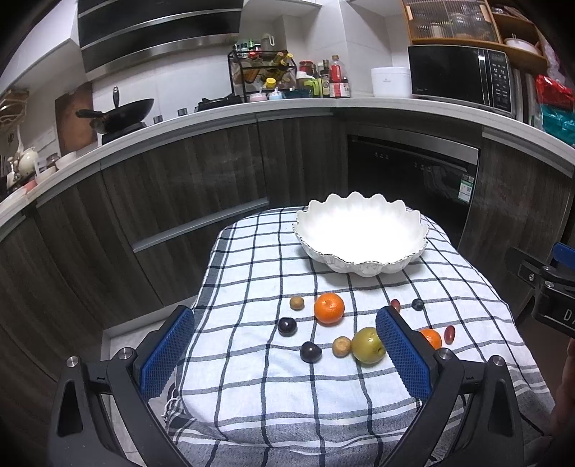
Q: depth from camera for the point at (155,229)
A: 726 millimetres
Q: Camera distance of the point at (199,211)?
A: 788 millimetres
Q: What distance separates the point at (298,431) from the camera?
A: 174 millimetres
